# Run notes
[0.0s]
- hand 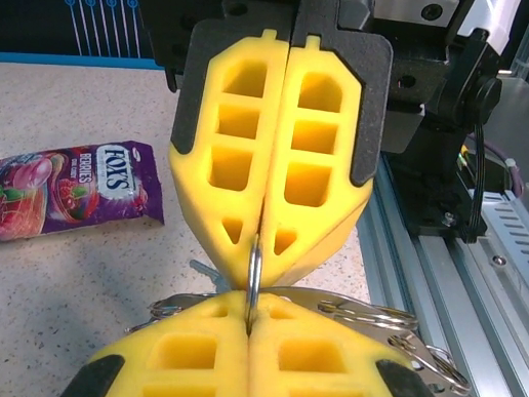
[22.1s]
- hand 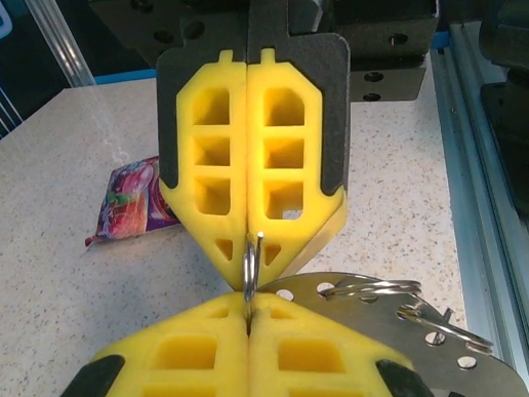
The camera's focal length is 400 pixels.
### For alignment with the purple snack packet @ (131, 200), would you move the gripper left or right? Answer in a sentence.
To center on the purple snack packet @ (131, 200), the arm must translate left.

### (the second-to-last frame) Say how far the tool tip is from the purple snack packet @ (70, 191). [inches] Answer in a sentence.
The gap between the jaw tips and the purple snack packet @ (70, 191) is about 11.8 inches.

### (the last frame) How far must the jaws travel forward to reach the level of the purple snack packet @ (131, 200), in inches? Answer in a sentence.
Moving straight along its axis, the tool tip reaches the level of the purple snack packet @ (131, 200) after 10.7 inches.

